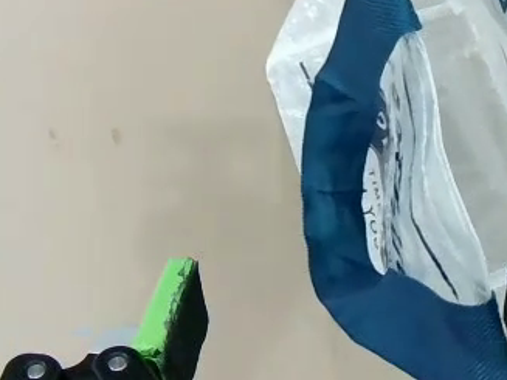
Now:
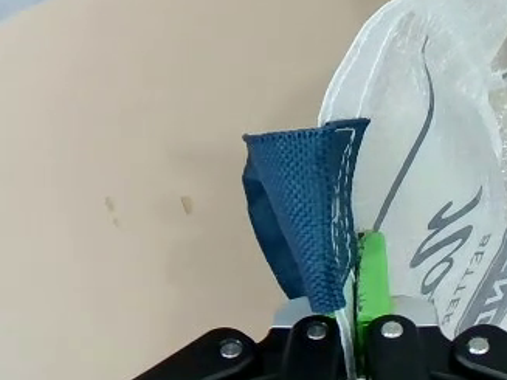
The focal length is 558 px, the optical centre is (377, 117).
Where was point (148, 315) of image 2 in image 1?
[82, 227]
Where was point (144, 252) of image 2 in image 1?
[82, 172]
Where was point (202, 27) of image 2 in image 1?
out of view
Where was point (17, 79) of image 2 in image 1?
out of view
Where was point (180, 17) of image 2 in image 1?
out of view
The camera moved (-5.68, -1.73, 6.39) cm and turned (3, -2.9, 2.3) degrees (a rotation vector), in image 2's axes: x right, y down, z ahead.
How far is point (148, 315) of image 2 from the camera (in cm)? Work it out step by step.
In image 1: (82, 227)
Lens distortion: too large to triangulate
Depth by eye ≈ 35.9 cm
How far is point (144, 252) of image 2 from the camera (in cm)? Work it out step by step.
In image 1: (82, 172)
Lens distortion: too large to triangulate
Depth by eye ≈ 36.5 cm
